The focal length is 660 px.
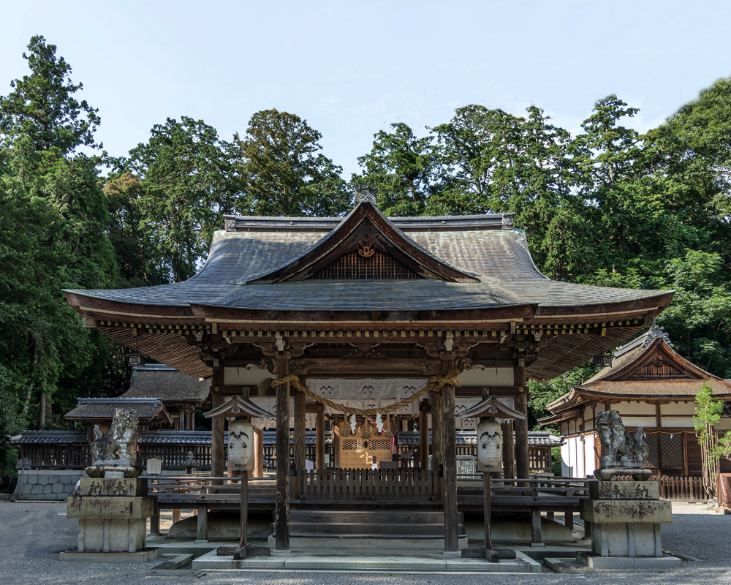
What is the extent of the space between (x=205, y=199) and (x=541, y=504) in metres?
33.3

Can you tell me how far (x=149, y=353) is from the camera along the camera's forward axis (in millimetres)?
14906

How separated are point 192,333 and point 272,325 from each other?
6.60ft

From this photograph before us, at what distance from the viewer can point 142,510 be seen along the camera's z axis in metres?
10.6

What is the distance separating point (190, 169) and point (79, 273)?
13569 mm

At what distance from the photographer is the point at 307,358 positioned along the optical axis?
12023mm

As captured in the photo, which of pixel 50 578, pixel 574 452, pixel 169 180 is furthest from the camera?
pixel 169 180

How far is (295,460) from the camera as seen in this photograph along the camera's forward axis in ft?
39.8

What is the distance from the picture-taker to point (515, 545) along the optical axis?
1220 centimetres

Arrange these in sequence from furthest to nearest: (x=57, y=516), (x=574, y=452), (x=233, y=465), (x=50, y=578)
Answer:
1. (x=574, y=452)
2. (x=57, y=516)
3. (x=233, y=465)
4. (x=50, y=578)

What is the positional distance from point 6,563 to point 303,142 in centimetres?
3887

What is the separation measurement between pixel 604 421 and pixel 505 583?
11.2 feet

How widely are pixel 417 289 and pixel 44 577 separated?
7.73 meters

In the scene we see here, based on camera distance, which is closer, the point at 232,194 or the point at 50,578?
the point at 50,578

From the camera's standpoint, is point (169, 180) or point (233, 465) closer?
point (233, 465)

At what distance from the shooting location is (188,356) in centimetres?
1541

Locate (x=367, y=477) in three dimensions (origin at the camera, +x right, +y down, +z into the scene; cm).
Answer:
(3, 333, 1188)

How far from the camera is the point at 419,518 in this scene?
11.6 metres

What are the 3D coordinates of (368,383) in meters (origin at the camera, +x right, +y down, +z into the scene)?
(0.06, 1.72, 12.49)

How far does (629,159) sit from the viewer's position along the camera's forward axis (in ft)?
132

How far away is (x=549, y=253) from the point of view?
34.5 m

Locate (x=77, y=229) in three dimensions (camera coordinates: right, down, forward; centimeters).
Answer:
(-1392, -302, 3191)

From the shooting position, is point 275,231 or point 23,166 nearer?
point 275,231
